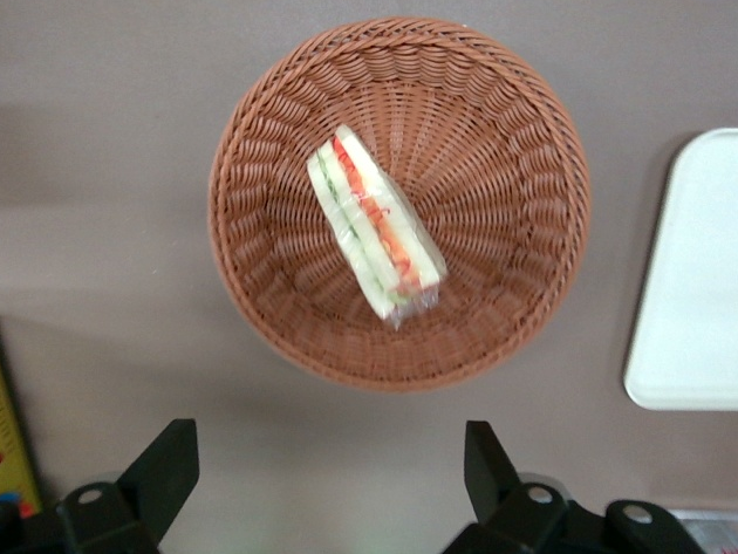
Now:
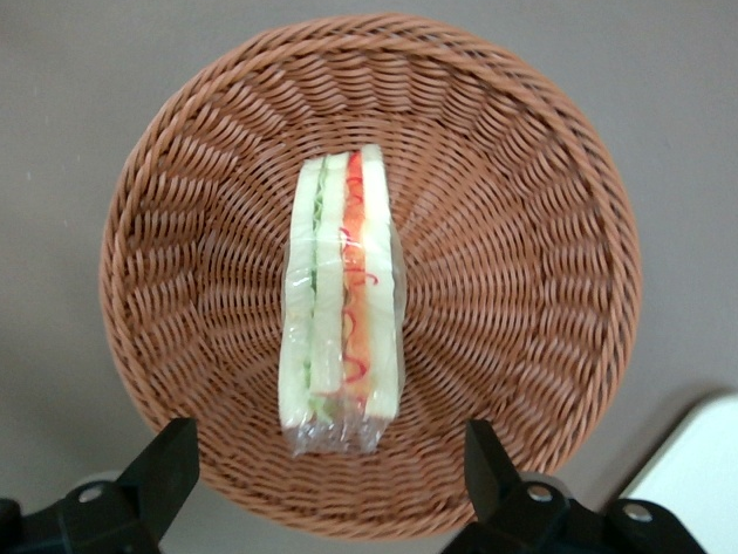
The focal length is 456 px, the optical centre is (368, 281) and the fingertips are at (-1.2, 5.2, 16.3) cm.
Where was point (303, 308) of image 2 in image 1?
[356, 250]
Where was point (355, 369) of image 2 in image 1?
[402, 267]
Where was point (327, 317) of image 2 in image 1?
[372, 248]
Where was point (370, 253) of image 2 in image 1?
[377, 196]
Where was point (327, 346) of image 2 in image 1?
[380, 263]
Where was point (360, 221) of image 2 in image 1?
[360, 181]
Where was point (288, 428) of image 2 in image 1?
[385, 318]
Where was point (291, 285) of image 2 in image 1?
[342, 242]
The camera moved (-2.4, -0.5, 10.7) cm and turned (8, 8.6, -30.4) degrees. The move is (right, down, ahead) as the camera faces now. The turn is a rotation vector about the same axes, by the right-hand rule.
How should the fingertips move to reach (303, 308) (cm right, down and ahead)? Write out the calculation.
Match in image 1: (356, 250)
Lens distortion: small, but there's too little parallax to triangulate reliably
Depth by eye: about 20.0 cm
Right of the camera = (x - centre x) * depth / focal length = (303 - 368) * 20.0 / 456 = -2.9 cm
Down from the camera = (y - centre y) * depth / focal length = (308 - 281) * 20.0 / 456 = 1.2 cm
From the fingertips = (right, down, depth) - fingertips = (-2.9, 1.2, 20.0) - (-1.2, 5.2, 16.3) = (-1.7, -4.0, 3.7) cm
Between the fingers? no
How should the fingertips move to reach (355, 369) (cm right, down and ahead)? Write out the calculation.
Match in image 1: (402, 267)
Lens distortion: small
Corrected for the turn = (402, 267) rotated by (-8, -8.6, 30.4) degrees = (322, 329)
Parallax in y = 329 - 369 = -40 px
Pixels from centre = 329 - 281 = 48 px
Depth = (focal length * move down - pixels from centre * move ahead) / parallax = (456 * (-0.5) - 48 * 10.7) / (-40) = (-228 - 513.6) / (-40) = -741.6 / (-40) = 18.5 cm
Right of the camera = (x - centre x) * depth / focal length = (355 - 368) * 18.5 / 456 = -0.5 cm
Down from the camera = (y - centre y) * depth / focal length = (369 - 281) * 18.5 / 456 = 3.6 cm
From the fingertips = (right, down, depth) - fingertips = (-0.5, 3.6, 18.5) - (-1.2, 5.2, 16.3) = (0.7, -1.6, 2.2) cm
Between the fingers? no
